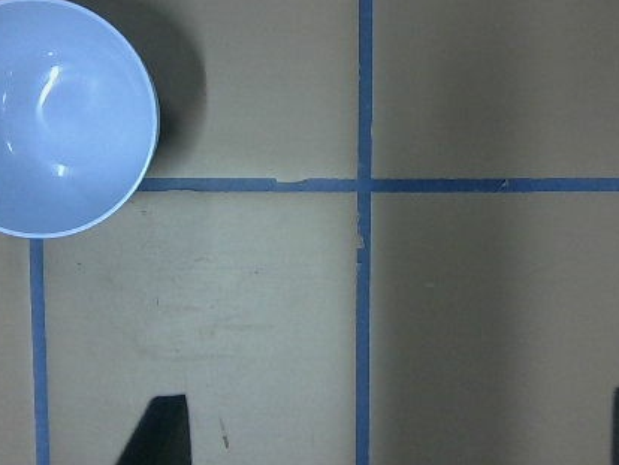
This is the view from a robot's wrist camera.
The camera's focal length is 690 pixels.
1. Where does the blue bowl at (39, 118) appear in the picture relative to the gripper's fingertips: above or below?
above
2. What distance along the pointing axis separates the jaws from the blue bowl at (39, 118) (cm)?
33.0
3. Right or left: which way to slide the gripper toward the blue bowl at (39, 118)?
left
